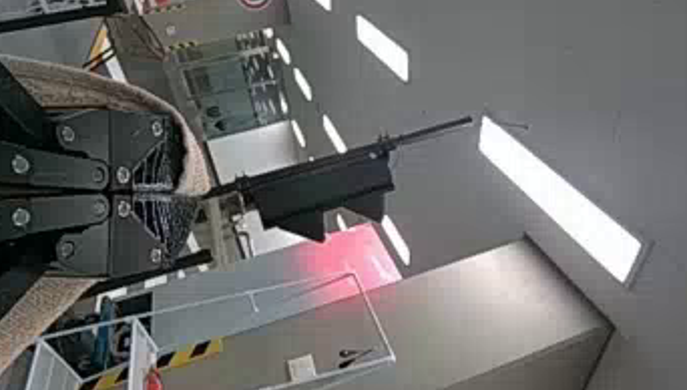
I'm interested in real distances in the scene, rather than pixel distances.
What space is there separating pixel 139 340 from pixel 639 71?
8.072 feet

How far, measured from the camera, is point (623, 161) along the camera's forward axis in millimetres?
1874

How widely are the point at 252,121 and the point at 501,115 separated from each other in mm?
10101

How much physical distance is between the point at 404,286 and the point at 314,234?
0.63 metres

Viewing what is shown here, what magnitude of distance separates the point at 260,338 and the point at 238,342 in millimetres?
120

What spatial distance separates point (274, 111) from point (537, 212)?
10.20 meters

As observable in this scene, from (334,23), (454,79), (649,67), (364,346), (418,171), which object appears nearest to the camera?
(649,67)

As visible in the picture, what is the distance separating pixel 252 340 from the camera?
2.37m

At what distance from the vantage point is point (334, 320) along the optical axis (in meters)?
2.43

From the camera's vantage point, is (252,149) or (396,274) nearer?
(396,274)

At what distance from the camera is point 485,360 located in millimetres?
2128

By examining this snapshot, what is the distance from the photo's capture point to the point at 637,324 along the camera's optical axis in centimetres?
204.8

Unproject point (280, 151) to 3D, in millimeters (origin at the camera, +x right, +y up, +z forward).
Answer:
(-1655, 1128, 11364)

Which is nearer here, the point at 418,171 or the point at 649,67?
the point at 649,67

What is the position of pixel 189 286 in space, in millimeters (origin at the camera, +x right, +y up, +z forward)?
(-977, -580, 2775)

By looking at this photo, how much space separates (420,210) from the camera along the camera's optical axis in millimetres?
4548

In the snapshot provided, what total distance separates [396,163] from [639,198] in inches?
125.40

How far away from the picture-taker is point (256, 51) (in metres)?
10.87

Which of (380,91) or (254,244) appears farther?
(254,244)

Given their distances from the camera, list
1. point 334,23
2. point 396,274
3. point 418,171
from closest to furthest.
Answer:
point 396,274, point 418,171, point 334,23

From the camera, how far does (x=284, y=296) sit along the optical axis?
2565 mm

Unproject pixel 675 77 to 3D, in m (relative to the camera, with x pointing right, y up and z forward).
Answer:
(1.197, 0.424, 1.545)

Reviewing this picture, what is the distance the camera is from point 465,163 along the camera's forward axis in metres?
3.37
